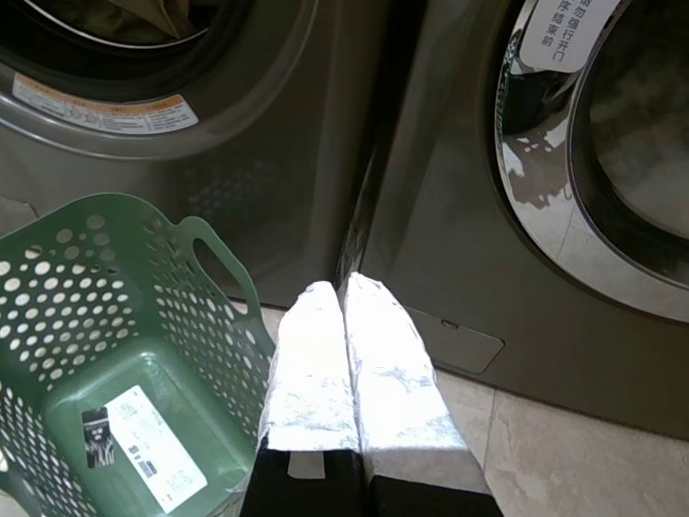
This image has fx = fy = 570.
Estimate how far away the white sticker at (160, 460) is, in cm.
89.2
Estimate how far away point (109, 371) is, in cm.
89.6
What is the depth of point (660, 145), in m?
0.509
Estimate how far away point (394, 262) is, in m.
0.755
